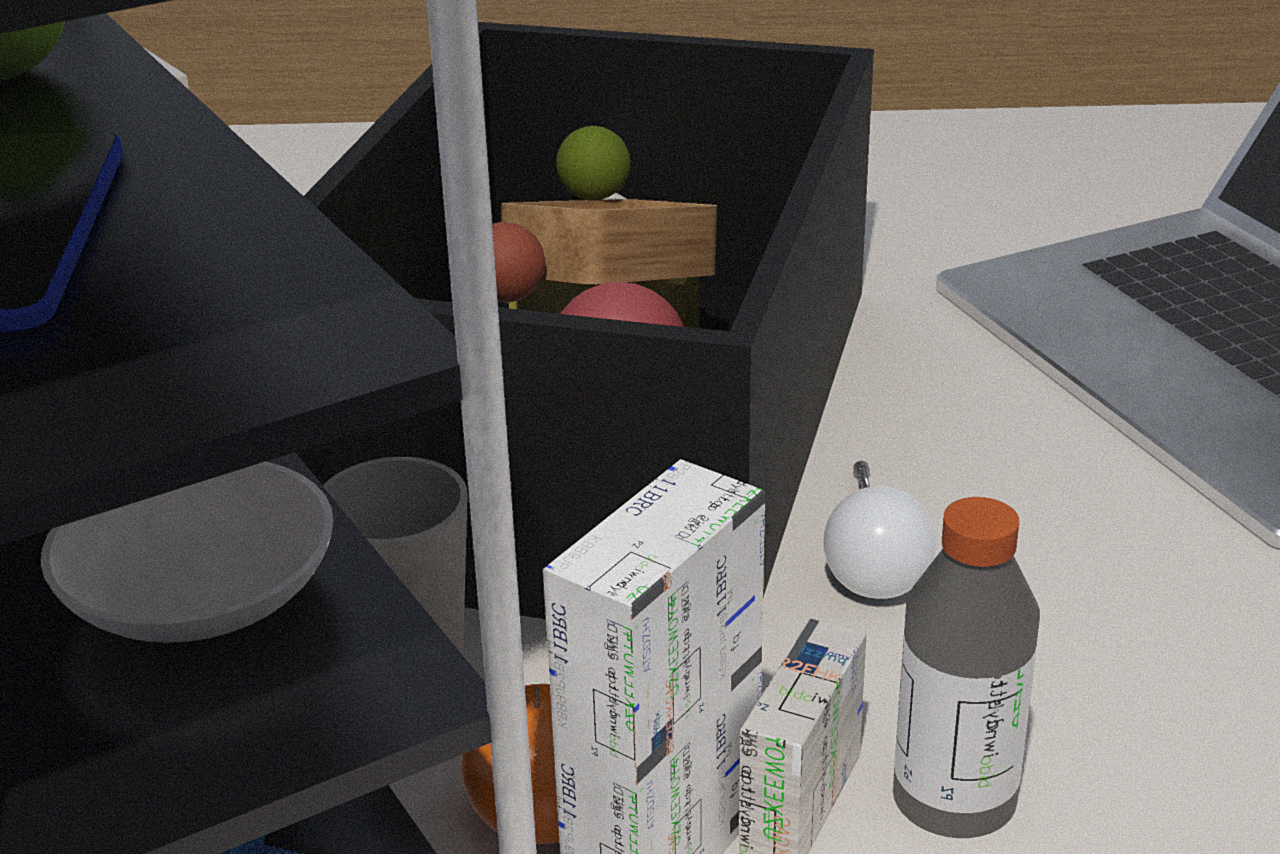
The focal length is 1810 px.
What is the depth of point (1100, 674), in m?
0.867
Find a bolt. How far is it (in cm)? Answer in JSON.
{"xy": [862, 473], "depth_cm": 100.6}
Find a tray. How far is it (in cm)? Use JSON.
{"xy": [620, 238], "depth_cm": 96.0}
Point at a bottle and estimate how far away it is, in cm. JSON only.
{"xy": [966, 677], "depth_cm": 73.1}
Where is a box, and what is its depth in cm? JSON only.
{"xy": [657, 666], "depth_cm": 67.2}
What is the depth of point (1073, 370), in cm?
108.7
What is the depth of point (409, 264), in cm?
107.4
